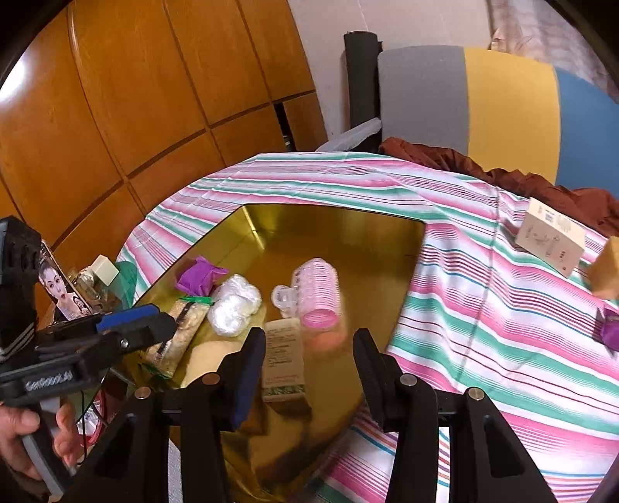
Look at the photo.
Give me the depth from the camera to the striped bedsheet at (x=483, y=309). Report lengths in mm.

The striped bedsheet at (x=483, y=309) sits about 177 millimetres away.

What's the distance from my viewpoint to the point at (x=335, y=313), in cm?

Looks like 20.1 centimetres.

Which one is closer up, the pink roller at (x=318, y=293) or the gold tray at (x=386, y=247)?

That would be the pink roller.

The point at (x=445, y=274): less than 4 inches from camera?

No.

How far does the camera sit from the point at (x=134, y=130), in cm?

Estimated at 53.6 centimetres.

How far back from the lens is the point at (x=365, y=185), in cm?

Maybe 38.6 centimetres.

